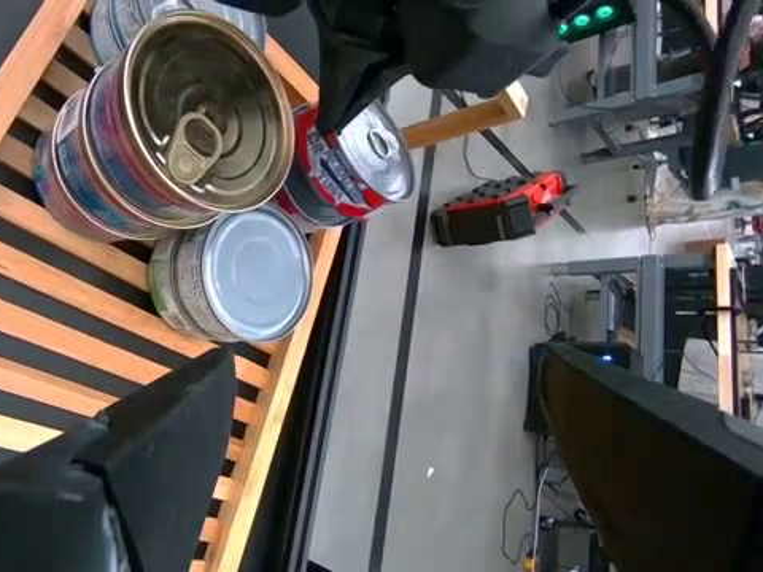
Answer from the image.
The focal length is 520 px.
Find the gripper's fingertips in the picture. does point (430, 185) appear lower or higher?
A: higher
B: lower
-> A
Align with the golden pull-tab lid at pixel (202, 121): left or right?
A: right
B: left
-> B
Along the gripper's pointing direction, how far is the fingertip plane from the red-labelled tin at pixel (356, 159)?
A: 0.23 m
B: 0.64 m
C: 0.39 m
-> A
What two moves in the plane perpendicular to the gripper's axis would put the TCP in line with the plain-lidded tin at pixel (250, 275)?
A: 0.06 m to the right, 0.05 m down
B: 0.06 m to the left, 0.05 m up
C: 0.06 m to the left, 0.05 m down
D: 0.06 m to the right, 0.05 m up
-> C
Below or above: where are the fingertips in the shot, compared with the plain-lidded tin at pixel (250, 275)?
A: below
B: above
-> A
